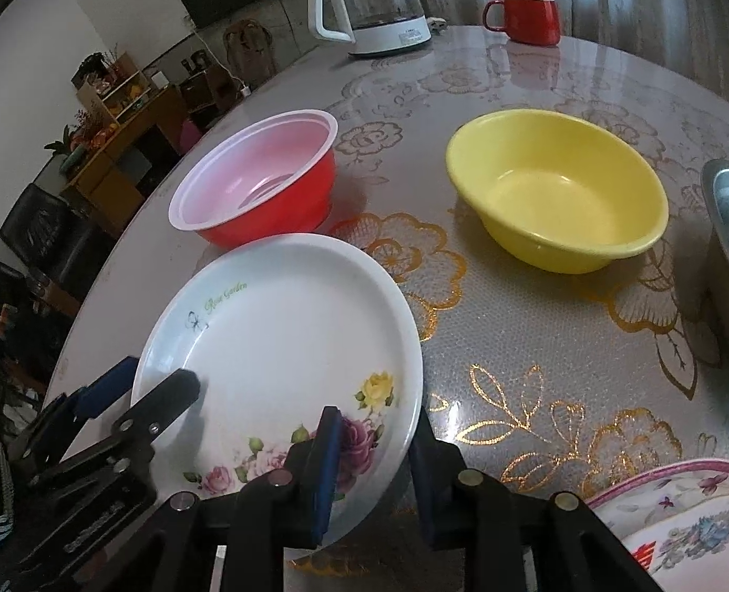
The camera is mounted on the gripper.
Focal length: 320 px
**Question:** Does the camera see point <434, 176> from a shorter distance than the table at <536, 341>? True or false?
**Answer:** false

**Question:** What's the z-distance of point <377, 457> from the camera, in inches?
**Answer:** It's roughly 4.2 in from the lens.

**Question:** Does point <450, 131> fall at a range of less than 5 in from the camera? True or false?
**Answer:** false

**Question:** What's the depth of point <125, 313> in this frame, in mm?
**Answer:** It's 224 mm away.

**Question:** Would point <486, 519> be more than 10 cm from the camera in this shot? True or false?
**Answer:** false

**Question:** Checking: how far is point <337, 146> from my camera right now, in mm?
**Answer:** 250 mm from the camera.

